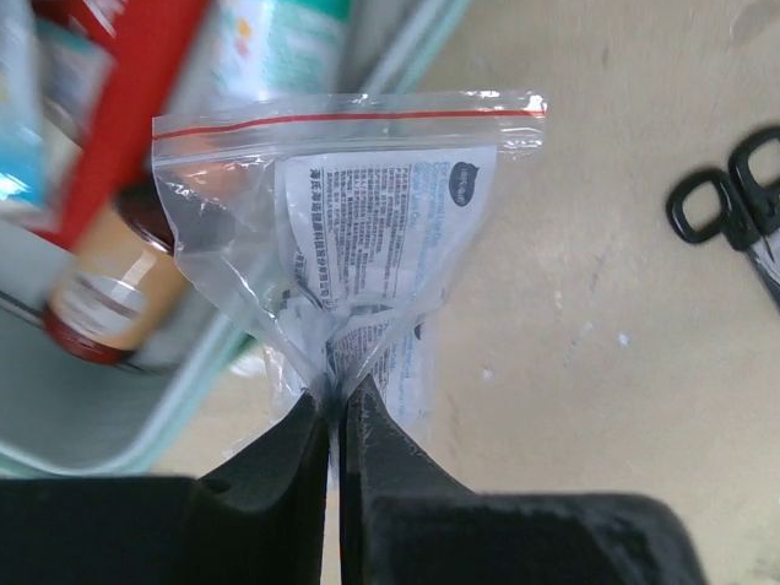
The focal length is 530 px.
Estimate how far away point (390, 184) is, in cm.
12.0
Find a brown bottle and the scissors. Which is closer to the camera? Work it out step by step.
Brown bottle: pixel (123, 283), depth ≈ 19.5 cm
Scissors: pixel (751, 220), depth ≈ 24.2 cm
Compare the depths: 19.5 < 24.2
Answer: brown bottle
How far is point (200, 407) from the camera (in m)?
0.28
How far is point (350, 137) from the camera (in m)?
0.12
